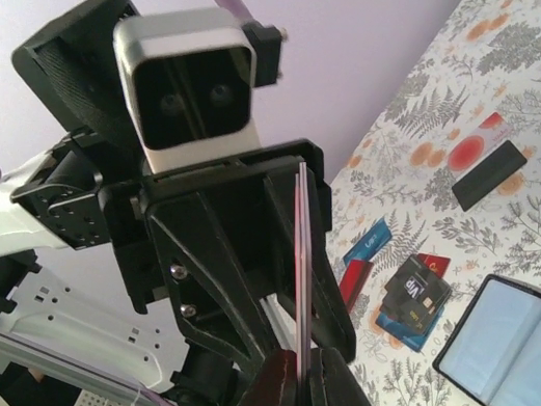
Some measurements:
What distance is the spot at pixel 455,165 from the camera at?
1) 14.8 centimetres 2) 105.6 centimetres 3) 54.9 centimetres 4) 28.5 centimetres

3

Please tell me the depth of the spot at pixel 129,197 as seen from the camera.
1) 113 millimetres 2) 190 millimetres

2

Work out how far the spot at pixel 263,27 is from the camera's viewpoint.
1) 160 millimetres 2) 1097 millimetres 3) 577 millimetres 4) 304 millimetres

1

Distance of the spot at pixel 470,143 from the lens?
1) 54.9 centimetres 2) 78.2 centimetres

1

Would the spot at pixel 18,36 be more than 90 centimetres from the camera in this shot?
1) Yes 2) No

2

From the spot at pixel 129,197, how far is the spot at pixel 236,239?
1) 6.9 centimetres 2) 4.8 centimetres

2

